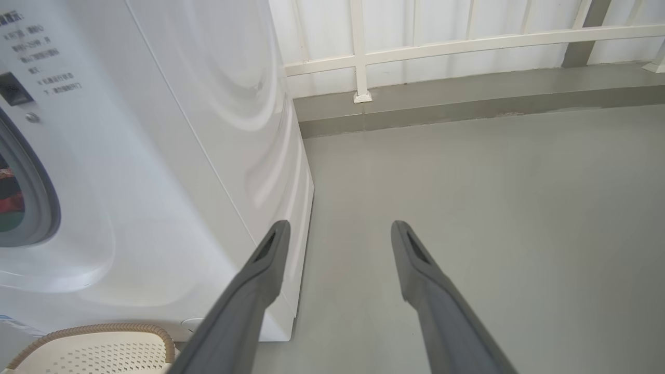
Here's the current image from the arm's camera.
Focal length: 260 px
- Depth estimate for the surface at (73, 13), please. [mm]
= 135
- How much distance lies between the surface at (85, 80) and the surface at (74, 318), point to point, in mm?
= 481
- please estimate depth for the surface at (74, 318)
[mm]
= 425
- Tell me the distance between the surface at (156, 158) and the surface at (464, 207). [mm]
= 686
- What is the depth value of the surface at (469, 82), in mm?
= 1114
- What's the camera's distance to the surface at (85, 80), in mm?
= 156
- what depth is the surface at (464, 207) at
[mm]
= 677
